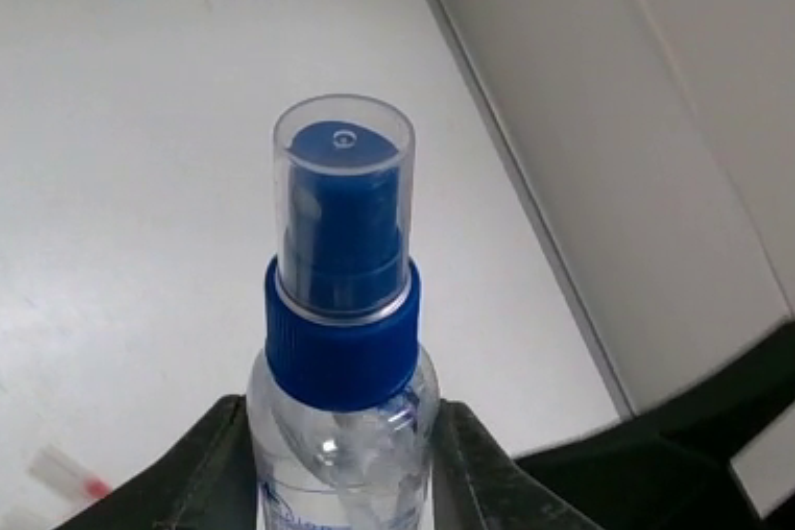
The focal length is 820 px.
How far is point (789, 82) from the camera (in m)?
0.668
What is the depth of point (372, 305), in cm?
11.4
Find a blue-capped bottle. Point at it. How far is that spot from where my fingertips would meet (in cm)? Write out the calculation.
Where the fingertips would meet: pixel (353, 416), depth ≈ 14.9 cm
Blue-capped bottle: pixel (345, 393), depth ≈ 12.3 cm
Ahead = object depth - fingertip depth = 12.3 - 14.9 = -2.6 cm
Right of the fingertips ≈ 0.0 cm
Down from the fingertips ≈ -0.6 cm
Total distance = √(ahead² + right² + down²) = √((-2.6)² + 0.0² + (-0.6)²) = 2.7 cm
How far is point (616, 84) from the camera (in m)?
0.762
